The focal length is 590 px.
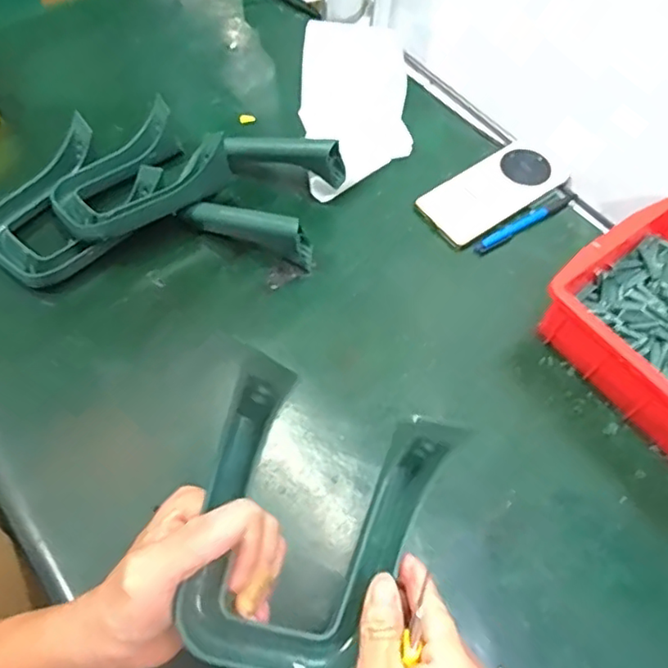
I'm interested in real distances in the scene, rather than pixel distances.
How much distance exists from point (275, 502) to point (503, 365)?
0.790 feet

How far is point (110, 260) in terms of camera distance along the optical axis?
0.587 metres

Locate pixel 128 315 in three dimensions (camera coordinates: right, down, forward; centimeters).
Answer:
(-19.6, -1.8, 56.0)

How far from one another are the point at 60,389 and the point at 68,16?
1.723ft

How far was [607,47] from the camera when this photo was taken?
670 millimetres

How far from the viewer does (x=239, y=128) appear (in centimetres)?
68.1

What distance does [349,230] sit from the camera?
621mm

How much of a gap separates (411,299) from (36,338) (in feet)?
1.155

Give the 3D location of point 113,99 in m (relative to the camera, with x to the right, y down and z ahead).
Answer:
(-0.260, -0.277, 0.690)

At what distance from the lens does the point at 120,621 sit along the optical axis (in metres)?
0.284

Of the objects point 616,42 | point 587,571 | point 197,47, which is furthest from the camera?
point 197,47

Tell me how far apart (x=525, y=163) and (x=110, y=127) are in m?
0.473

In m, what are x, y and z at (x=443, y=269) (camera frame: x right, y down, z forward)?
(0.110, -0.065, 0.591)

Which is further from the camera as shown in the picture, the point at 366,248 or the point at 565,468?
the point at 366,248

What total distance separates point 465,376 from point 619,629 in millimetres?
225

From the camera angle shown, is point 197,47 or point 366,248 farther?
point 197,47

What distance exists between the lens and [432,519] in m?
0.470

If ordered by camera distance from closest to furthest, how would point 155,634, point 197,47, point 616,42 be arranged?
point 155,634
point 616,42
point 197,47

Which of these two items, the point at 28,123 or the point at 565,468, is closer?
the point at 565,468

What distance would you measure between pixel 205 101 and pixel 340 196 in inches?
8.34

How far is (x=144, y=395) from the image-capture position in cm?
50.7

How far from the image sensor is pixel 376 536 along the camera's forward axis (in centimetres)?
34.3

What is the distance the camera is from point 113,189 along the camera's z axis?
24.17 inches
